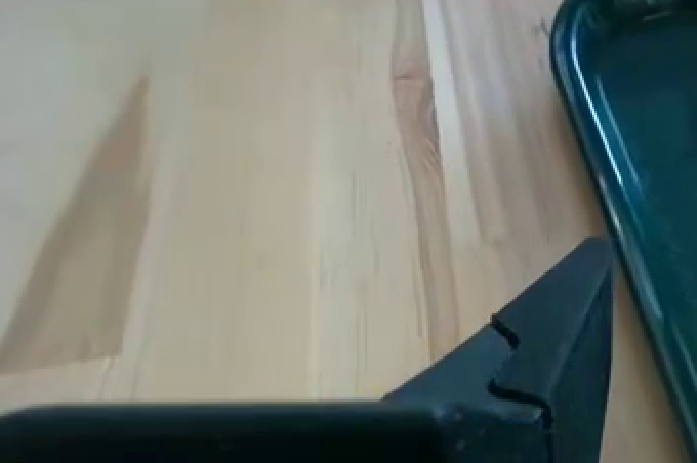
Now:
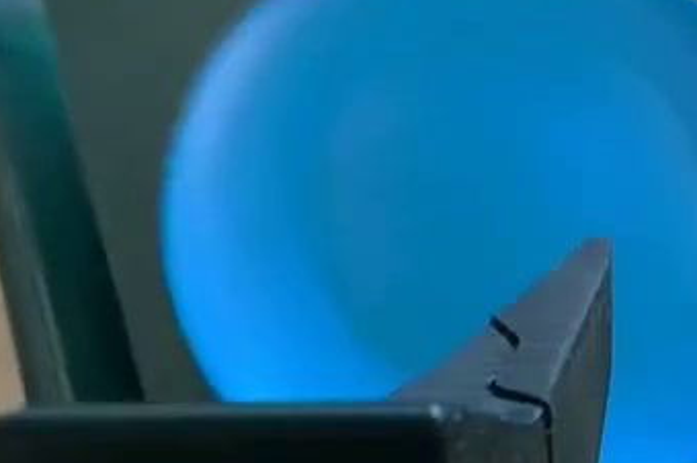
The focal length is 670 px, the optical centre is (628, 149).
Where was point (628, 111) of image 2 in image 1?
out of view
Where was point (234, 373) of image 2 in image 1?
out of view
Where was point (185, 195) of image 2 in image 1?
out of view
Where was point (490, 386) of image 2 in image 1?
on the gripper
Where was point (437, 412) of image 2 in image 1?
on the gripper
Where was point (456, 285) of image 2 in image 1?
out of view
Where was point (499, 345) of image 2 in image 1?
on the gripper
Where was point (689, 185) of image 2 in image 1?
out of view
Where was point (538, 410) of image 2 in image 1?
on the gripper
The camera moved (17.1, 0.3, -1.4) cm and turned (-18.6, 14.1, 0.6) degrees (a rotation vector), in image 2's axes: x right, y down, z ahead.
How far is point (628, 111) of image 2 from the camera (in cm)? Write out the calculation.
Same point in image 1: out of view, so can't triangulate
Depth by eye ≈ 30.4 cm
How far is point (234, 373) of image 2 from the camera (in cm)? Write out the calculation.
Same point in image 1: out of view, so can't triangulate
Depth by eye ≈ 20.7 cm
